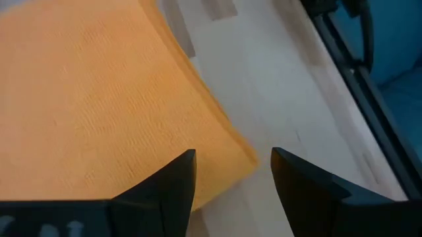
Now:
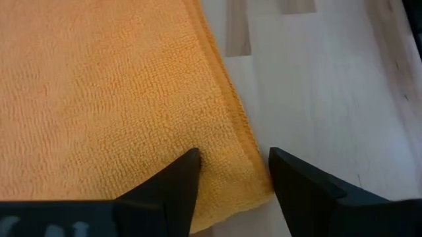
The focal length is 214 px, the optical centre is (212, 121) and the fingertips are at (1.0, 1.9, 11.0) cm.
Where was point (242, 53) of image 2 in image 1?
[189, 55]
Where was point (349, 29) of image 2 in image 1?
[264, 24]
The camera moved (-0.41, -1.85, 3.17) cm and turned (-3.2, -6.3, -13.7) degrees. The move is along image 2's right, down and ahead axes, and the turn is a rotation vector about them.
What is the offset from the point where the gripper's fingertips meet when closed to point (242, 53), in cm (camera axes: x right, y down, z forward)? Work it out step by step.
In image 1: (189, 55)
Lens distortion: small
Without the rotation = (189, 55) rotated by (3.2, 6.3, 13.7) degrees = (230, 41)
Disparity in x = 230 - 242 = -12 px
Pixels from centre = 230 - 212 = 18 px
Depth = (focal length × move right - pixels from centre × move ahead) / disparity = (214 × (-0.41) - 18 × 3.17) / (-12) = (-87.74 - 57.06) / (-12) = -144.8 / (-12) = 12.1 cm
Right of the camera = (x - centre x) × depth / focal length = (242 - 212) × 12.1 / 214 = 1.7 cm
Down from the camera = (y - centre y) × depth / focal length = (53 - 121) × 12.1 / 214 = -3.8 cm
Offset = (right, down, depth) - fingertips = (1.7, -3.8, 12.1) - (1.0, 1.9, 11.0) = (0.7, -5.7, 1.1) cm
Would closing now pinch that exact spot? no
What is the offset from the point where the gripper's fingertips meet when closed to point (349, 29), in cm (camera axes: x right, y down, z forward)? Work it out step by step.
In image 1: (264, 24)
Lens distortion: small
Without the rotation = (264, 24) rotated by (3.2, 6.3, 13.7) degrees = (316, 24)
Disparity in x = 316 - 349 = -33 px
Pixels from centre = 316 - 212 = 104 px
Depth = (focal length × move right - pixels from centre × move ahead) / disparity = (214 × (-0.41) - 104 × 3.17) / (-33) = (-87.74 - 329.68) / (-33) = -417.42 / (-33) = 12.6 cm
Right of the camera = (x - centre x) × depth / focal length = (349 - 212) × 12.6 / 214 = 8.1 cm
Down from the camera = (y - centre y) × depth / focal length = (29 - 121) × 12.6 / 214 = -5.4 cm
Offset = (right, down, depth) - fingertips = (8.1, -5.4, 12.6) - (1.0, 1.9, 11.0) = (7.1, -7.3, 1.6) cm
Would closing now pinch that exact spot? no
